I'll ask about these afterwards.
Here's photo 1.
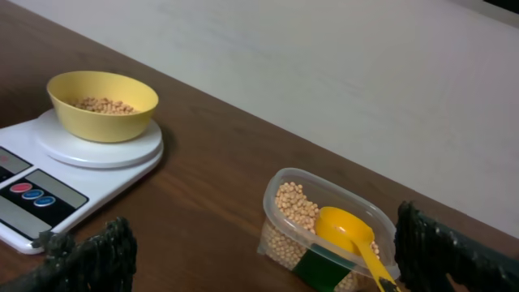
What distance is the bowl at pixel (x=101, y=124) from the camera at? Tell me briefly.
Looks like 11.3 in.
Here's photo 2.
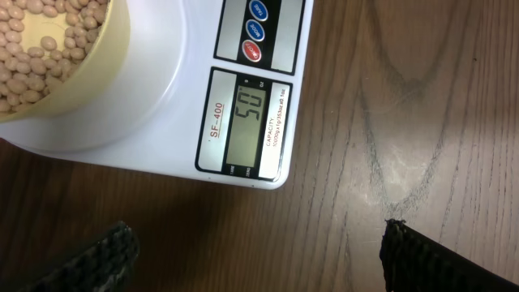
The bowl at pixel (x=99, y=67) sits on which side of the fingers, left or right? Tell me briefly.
Pretty sure it's left.
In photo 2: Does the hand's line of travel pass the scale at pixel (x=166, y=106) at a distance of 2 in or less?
no
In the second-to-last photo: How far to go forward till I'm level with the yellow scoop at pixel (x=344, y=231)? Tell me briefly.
Something like 5.8 in.
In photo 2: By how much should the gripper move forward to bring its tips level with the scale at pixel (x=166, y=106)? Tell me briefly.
3.3 in or so.
